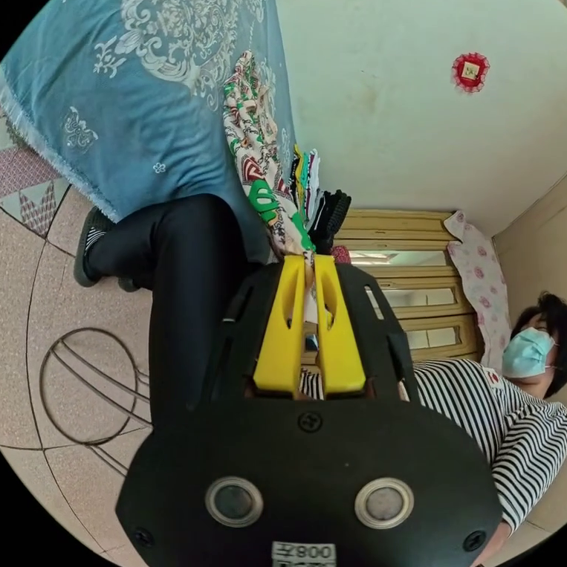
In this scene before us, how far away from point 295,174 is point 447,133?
1.336m

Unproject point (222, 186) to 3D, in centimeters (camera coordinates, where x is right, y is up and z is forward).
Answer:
(-14.4, 21.6, 43.7)

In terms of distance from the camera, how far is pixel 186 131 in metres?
0.294

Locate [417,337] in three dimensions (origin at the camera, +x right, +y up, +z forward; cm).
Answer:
(130.7, -56.1, 177.2)

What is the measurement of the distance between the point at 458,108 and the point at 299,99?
1219 millimetres

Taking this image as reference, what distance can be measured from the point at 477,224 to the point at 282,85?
3.062m

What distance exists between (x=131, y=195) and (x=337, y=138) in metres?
1.624

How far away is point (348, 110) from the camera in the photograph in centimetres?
113.6

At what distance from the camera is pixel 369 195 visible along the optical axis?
80.53 inches

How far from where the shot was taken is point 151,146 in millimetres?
287

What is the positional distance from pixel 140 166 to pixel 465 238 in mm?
2922

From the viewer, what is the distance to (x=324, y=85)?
966 mm

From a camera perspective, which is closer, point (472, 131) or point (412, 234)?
point (472, 131)

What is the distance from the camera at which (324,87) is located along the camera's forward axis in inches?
38.67

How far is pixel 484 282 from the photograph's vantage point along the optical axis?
164.3cm

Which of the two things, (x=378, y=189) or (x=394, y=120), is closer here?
(x=394, y=120)

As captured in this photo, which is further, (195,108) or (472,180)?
(472,180)

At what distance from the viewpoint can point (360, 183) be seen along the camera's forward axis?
1.896m

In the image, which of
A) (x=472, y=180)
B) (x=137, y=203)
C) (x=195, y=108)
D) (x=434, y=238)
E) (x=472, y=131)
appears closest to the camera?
(x=195, y=108)

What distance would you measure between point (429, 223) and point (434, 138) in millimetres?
1125

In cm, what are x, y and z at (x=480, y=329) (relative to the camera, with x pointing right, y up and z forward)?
(192.5, -51.7, 145.9)

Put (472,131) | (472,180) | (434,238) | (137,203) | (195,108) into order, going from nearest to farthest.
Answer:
(195,108)
(137,203)
(472,131)
(472,180)
(434,238)

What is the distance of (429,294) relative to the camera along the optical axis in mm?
1850
